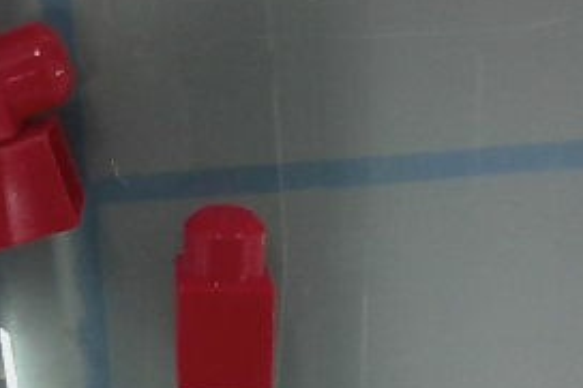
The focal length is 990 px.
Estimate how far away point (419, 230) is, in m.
0.360
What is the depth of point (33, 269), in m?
0.356
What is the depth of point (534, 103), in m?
0.349
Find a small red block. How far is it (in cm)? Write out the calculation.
Position in the image: (223, 277)
Opposite edges: (176, 300), (273, 300)
Apparent size = 273 - 176 = 97 px
Physical size ~ 3.2 cm
Distance = focal length * physical size / apparent size = 990 * 3.2 / 97 = 32.7 cm
